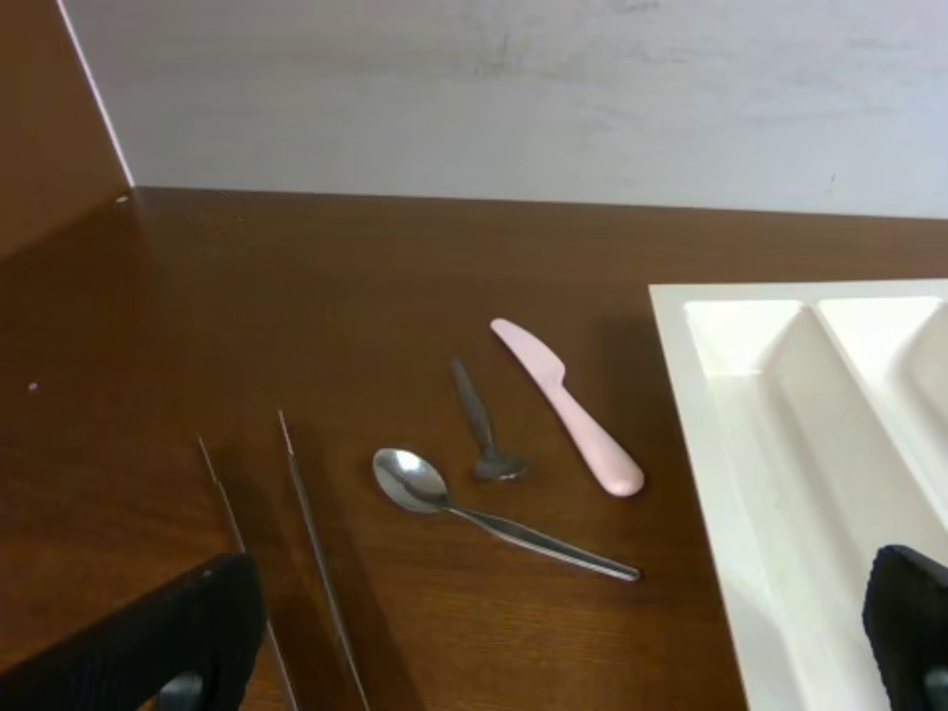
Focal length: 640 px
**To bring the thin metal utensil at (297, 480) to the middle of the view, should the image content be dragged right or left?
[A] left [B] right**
[B]

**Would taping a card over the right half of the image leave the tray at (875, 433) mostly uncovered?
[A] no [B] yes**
[A]

